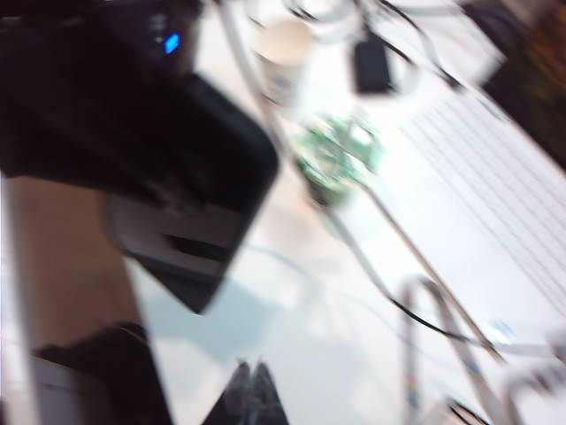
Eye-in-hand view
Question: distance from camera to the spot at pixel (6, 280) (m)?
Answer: 0.44 meters.

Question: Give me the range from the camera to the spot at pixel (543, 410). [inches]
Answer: 15 inches or so.

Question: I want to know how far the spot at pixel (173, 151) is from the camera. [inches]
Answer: Approximately 6 inches.

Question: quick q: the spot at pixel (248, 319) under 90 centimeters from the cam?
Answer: Yes.

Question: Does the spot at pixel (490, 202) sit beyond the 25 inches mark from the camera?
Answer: No.

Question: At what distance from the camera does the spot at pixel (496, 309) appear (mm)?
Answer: Estimated at 423 millimeters.

